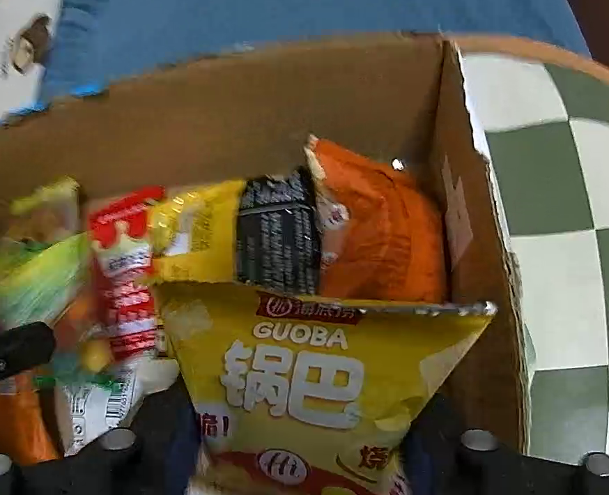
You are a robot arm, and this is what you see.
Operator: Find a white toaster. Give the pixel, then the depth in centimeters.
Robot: Not in this picture
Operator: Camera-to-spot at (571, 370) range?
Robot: 18.7 centimetres
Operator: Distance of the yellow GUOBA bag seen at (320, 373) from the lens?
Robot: 8.7 centimetres
